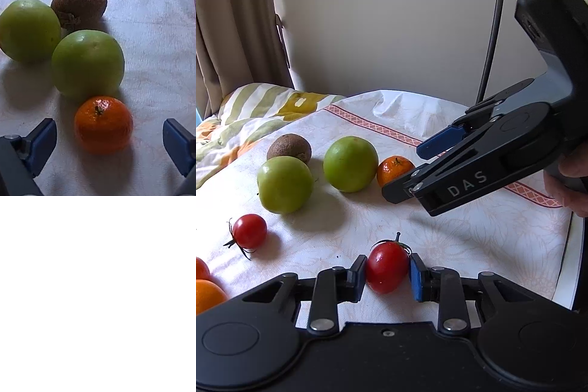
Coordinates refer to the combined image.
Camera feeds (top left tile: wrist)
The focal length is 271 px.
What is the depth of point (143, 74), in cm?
21.8
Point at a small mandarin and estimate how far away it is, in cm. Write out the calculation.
Position in the image: (104, 123)
Opposite edges: (74, 125), (133, 125)
Span in pixels = 133 - 74 = 59 px
Real span: about 3.6 cm
Distance = focal length * real span / span in pixels = 271 * 3.6 / 59 = 16.5 cm
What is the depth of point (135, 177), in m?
0.158
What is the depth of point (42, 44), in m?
0.211
